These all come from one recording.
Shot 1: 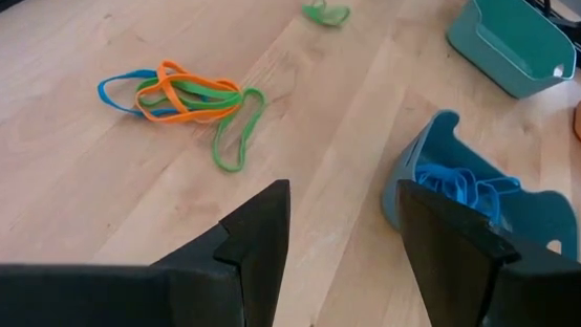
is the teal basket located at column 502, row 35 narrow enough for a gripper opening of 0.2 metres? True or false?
true

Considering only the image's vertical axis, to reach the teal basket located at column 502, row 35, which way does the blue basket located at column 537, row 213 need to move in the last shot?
up

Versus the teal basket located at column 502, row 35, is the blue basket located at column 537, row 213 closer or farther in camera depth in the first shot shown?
closer

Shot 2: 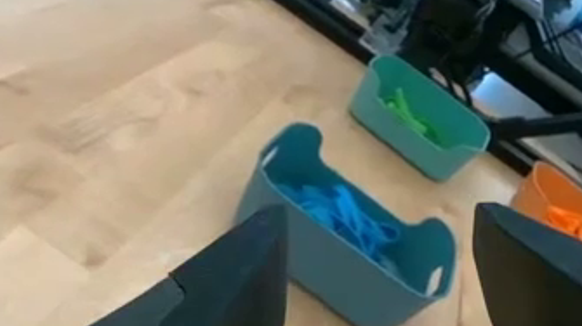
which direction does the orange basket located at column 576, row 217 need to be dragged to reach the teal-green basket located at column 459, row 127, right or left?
left

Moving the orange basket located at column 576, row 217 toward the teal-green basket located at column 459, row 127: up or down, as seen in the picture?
up

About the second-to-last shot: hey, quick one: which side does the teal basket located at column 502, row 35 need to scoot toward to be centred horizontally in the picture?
left

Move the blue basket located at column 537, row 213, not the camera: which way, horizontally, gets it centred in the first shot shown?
left

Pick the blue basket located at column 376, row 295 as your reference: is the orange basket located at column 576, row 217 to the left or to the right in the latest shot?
right

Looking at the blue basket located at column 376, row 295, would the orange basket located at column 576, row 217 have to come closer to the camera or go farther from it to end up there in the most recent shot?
closer

